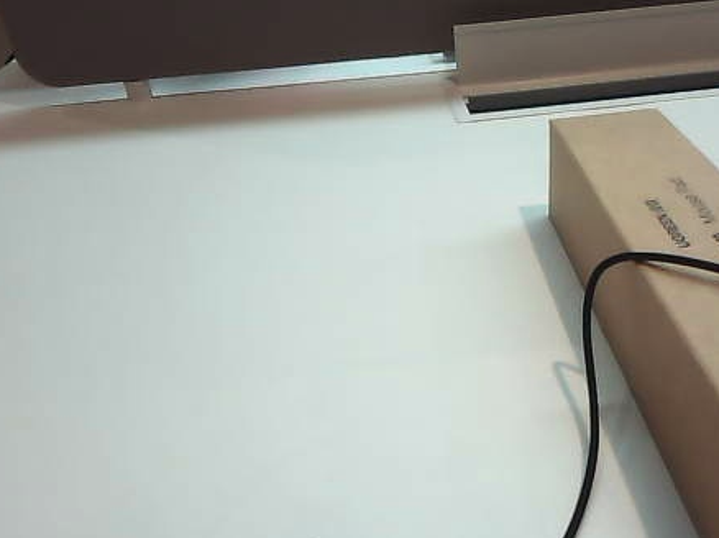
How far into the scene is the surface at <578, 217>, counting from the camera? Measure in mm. ~394 mm
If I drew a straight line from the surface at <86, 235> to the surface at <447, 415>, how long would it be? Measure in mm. ~314 mm
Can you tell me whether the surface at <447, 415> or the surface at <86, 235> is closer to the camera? the surface at <447, 415>
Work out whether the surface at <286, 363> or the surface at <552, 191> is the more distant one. the surface at <552, 191>
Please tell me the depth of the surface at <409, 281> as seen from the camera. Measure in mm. ~429 mm
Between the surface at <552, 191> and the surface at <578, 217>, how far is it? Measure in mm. ~65 mm
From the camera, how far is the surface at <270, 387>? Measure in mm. ~360 mm
